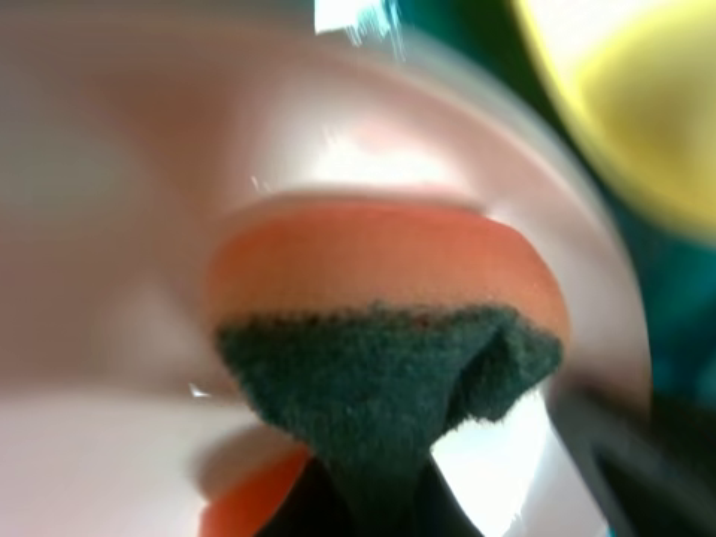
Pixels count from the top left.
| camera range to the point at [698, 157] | 99 millimetres |
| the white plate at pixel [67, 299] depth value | 75 millimetres |
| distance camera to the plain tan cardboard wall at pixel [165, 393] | not visible |
